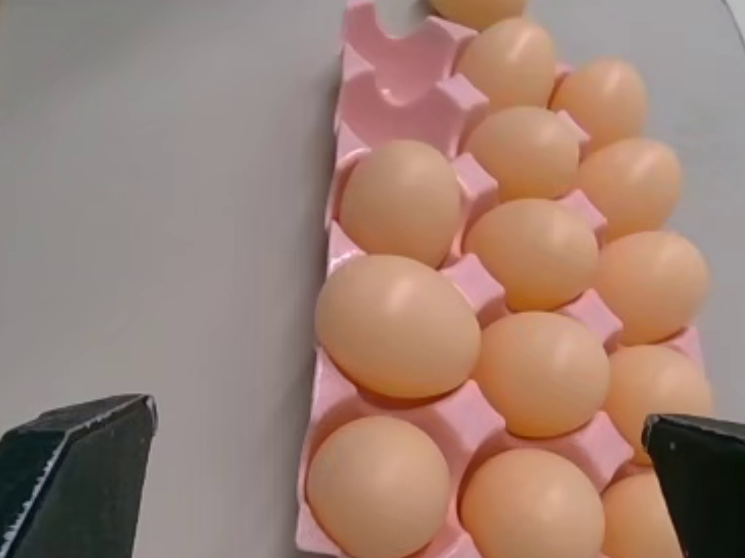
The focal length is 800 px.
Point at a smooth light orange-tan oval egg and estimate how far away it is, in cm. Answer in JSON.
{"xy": [396, 327], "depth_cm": 22.1}
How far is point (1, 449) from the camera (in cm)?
7.3
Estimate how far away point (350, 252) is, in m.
0.25
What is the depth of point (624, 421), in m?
0.25
